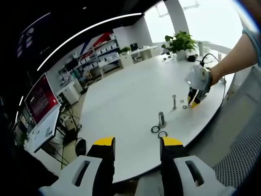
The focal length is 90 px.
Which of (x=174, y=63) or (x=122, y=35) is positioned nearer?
(x=174, y=63)

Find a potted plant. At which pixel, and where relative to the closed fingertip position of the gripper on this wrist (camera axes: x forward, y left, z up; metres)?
(179,40), offset (0.553, -0.473, 0.677)

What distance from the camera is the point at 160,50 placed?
303.2 cm

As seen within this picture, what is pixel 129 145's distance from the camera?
30.0 centimetres

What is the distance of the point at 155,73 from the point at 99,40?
5012mm

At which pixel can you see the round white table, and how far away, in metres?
[122, 98], 0.580 metres

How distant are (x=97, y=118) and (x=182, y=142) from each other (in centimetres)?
46.9

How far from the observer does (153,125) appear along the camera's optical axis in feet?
1.11

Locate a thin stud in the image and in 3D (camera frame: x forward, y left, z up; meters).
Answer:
[174, 101], at (0.361, -0.174, -0.008)

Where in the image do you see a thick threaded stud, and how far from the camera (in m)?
[162,119], 0.298 m

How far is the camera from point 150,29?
9.477ft

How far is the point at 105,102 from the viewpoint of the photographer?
61.2 cm

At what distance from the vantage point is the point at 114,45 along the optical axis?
404.3 cm

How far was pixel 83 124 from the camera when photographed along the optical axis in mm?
482

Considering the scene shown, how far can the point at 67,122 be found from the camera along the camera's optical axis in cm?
202.9

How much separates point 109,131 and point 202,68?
17.41 inches

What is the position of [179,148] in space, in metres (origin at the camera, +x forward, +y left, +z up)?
(0.074, -0.047, -0.052)

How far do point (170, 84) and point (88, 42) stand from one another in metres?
5.45

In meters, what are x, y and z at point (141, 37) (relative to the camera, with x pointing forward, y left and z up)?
(3.701, -0.347, 3.321)

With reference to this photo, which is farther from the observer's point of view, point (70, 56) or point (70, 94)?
point (70, 56)

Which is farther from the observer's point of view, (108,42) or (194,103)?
(108,42)
